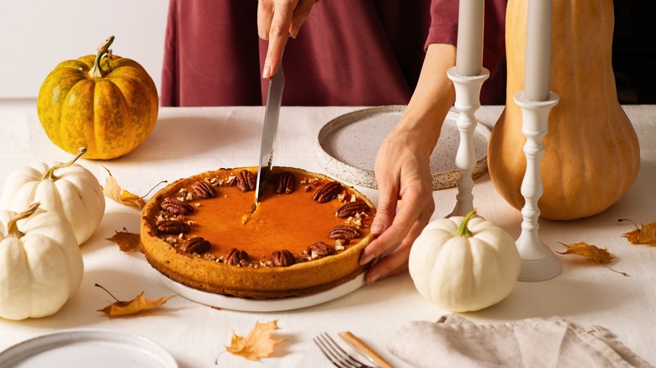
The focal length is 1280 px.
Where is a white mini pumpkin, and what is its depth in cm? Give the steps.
Position in the image: (464, 263)
Endpoints: (409, 260), (520, 266)
Size in the image = sqrt((520 - 409)^2 + (266 - 260)^2) = 111 px
Physical size: about 10.9 cm
Depth = focal length * physical size / size in the image = 1280 * 10.9 / 111 = 125.7 cm
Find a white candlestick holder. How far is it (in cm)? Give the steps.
Position in the image: (533, 191)
Endpoints: (533, 101), (535, 281)
Size in the image = sqrt((535 - 533)^2 + (281 - 101)^2) = 180 px
Physical size: about 18.7 cm
Depth = focal length * physical size / size in the image = 1280 * 18.7 / 180 = 133.0 cm
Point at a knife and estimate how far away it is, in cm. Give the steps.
Position in the image: (270, 128)
Endpoints: (251, 212), (285, 40)
Size in the image = sqrt((285 - 251)^2 + (212 - 40)^2) = 175 px
Physical size: about 20.1 cm
Depth = focal length * physical size / size in the image = 1280 * 20.1 / 175 = 147.0 cm
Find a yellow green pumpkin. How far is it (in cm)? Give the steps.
Position in the image: (98, 104)
Endpoints: (37, 107), (158, 102)
Size in the image = sqrt((158 - 37)^2 + (107 - 102)^2) = 121 px
Physical size: about 14.9 cm
Depth = focal length * physical size / size in the image = 1280 * 14.9 / 121 = 157.6 cm
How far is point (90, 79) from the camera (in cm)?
157.9
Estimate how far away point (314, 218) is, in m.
1.392
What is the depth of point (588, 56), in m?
1.366
